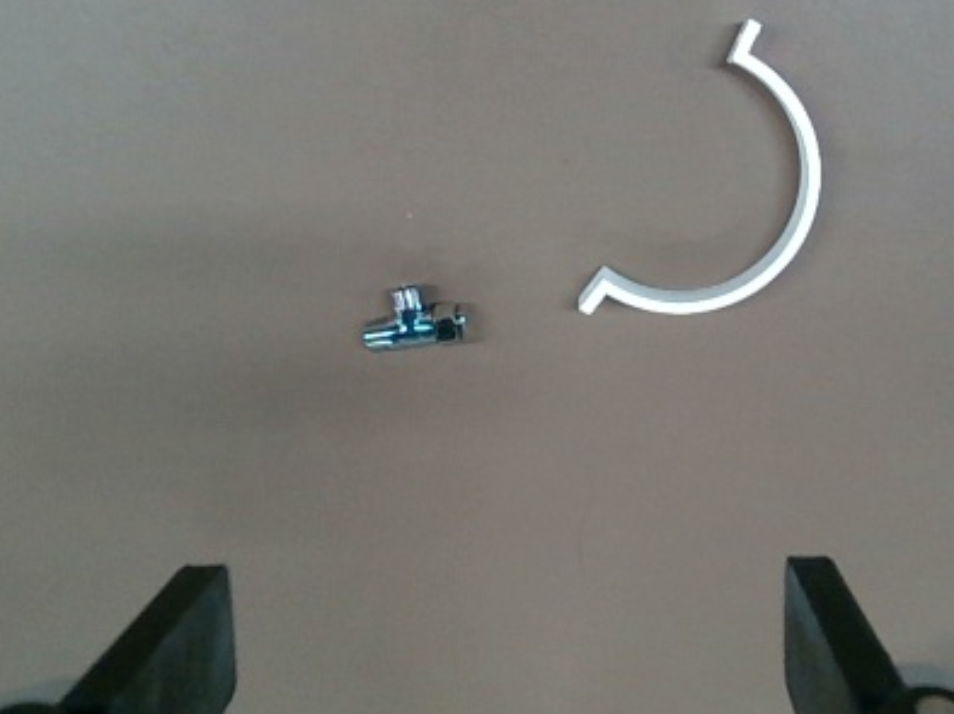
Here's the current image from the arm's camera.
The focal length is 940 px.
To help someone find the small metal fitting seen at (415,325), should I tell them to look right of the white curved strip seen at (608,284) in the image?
No.
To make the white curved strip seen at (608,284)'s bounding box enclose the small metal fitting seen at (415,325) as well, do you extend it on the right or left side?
Left.
